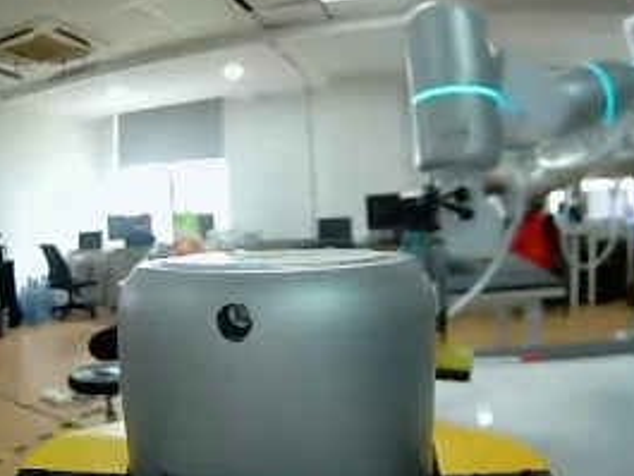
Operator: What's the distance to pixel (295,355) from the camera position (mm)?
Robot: 66
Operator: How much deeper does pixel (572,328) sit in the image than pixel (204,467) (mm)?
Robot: 3355
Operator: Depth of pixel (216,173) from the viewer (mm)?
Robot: 5371
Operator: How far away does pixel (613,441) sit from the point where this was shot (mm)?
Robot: 422
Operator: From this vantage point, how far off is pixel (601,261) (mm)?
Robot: 4057
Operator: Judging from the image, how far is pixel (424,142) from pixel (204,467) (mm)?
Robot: 488
